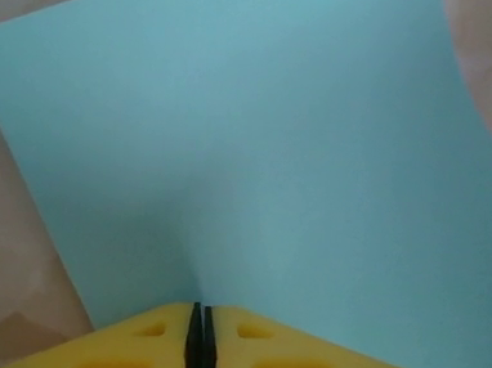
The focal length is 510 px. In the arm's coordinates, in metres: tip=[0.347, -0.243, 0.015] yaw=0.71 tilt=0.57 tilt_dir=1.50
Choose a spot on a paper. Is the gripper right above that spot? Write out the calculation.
Paper: at (241, 126)
Where the gripper would land: (201, 329)
Error right in the picture ≈ 0.007 m
Error up in the picture ≈ 0.037 m
Picture right, in the arm's axes = (cos(yaw), sin(yaw)) = (cos(0.71), sin(0.71)) = (0.758, 0.652)
Picture up, in the arm's axes = (-sin(yaw), cos(yaw)) = (-0.652, 0.758)
Move = error right * picture right + error up * picture up = 0.007 * (0.758, 0.652) + 0.037 * (-0.652, 0.758) = (-0.019, 0.033) m
New position = tip + move = (0.347, -0.243) + (-0.019, 0.033) = (0.328, -0.210) m
Distance to move = sqrt((-0.019)^2 + 0.033^2) = 0.038 m
Lined up (within 0.02 m)? 0.038 >= 0.02, so no
